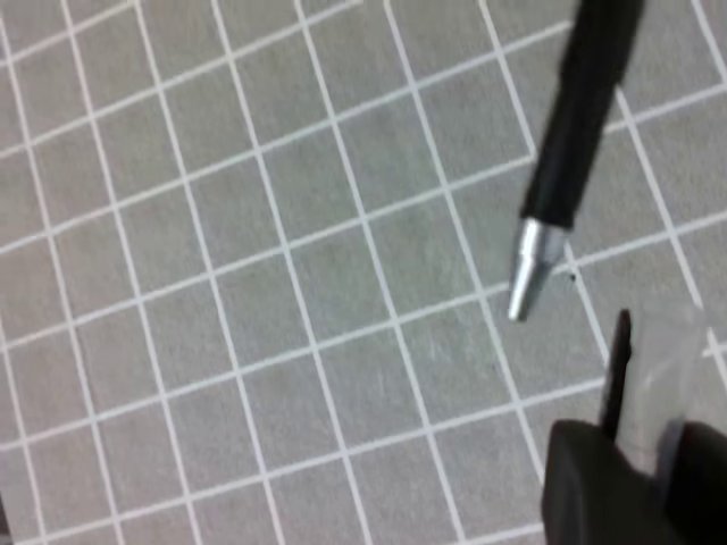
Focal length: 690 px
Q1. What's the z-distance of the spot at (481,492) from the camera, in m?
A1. 0.284 m.

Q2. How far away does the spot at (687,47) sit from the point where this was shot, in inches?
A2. 10.6 in.

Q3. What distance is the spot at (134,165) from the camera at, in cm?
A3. 33.8 cm.

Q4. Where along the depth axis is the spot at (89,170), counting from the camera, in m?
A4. 0.346 m.

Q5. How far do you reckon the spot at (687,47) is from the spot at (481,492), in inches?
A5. 7.6 in.

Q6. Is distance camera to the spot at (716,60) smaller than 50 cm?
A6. Yes.

